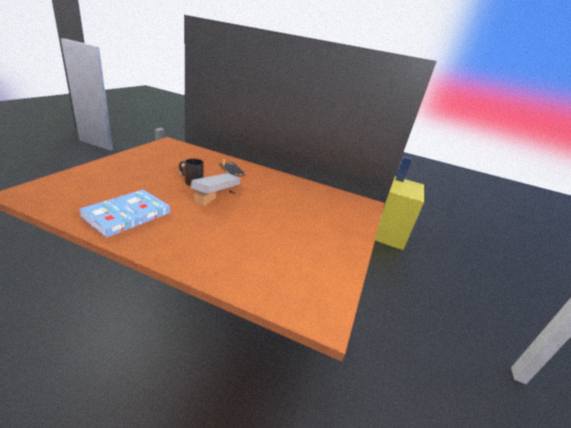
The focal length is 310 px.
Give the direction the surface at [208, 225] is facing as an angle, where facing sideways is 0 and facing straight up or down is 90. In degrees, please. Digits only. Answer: 90
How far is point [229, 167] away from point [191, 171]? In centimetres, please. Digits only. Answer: 24.0
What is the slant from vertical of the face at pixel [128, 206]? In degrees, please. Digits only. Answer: 90
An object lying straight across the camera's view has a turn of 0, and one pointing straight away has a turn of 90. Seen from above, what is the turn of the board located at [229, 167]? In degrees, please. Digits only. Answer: 58
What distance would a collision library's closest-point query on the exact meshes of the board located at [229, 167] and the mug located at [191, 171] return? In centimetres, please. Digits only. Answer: 12.0
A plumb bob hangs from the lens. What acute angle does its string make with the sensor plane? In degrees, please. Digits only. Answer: 30
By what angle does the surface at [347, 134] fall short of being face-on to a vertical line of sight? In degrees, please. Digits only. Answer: 90
